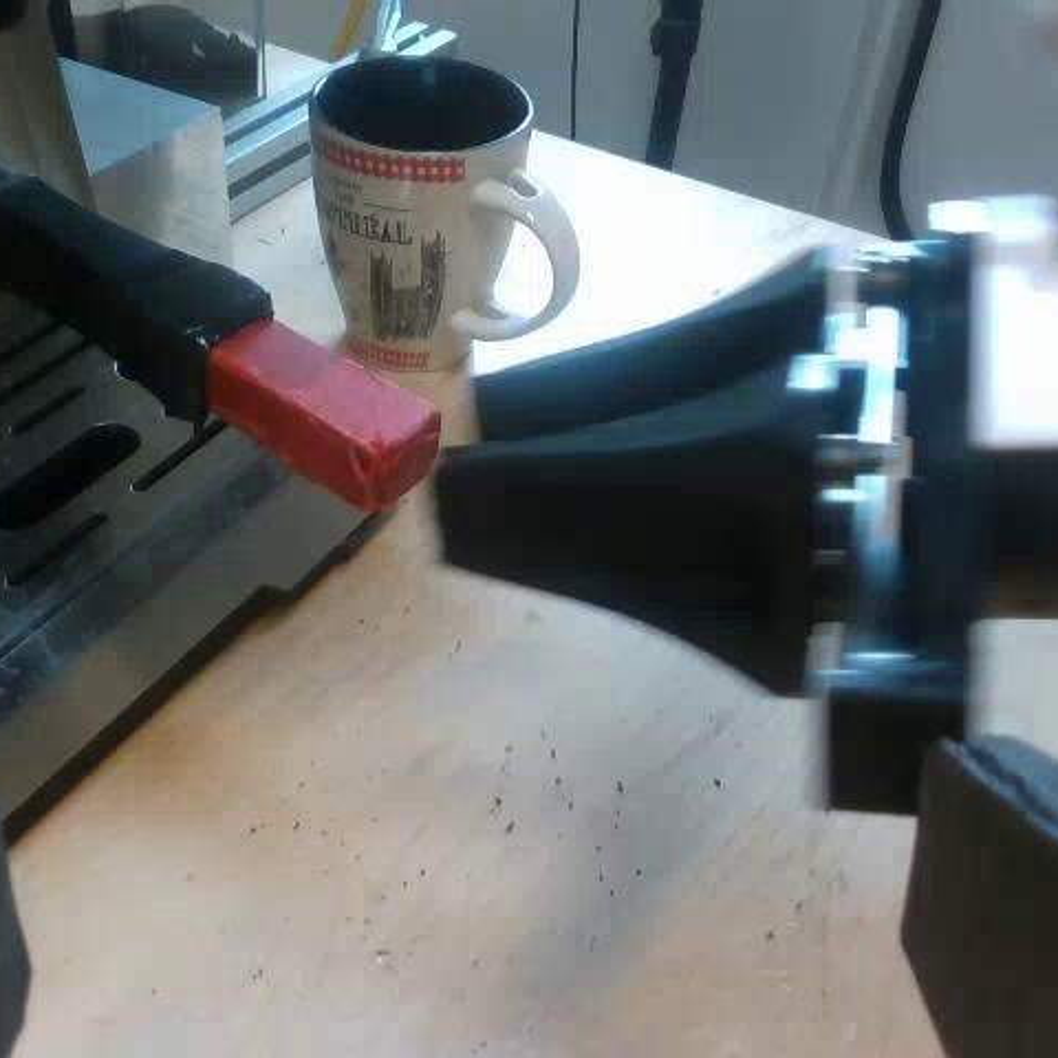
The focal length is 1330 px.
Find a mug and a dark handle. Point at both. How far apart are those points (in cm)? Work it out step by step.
Mug: pixel (446, 221), depth ~ 48.2 cm
Dark handle: pixel (150, 303), depth ~ 28.6 cm
Offset across the image ~ 9.5 cm
Depth offset = 48.2 - 28.6 = 19.6 cm
Total distance = sqrt(offset across the image**2 + depth offset**2) = sqrt(9.5**2 + 19.6**2) = 21.8 cm
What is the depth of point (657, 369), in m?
0.250
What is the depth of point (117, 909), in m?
0.344
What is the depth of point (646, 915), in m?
0.351
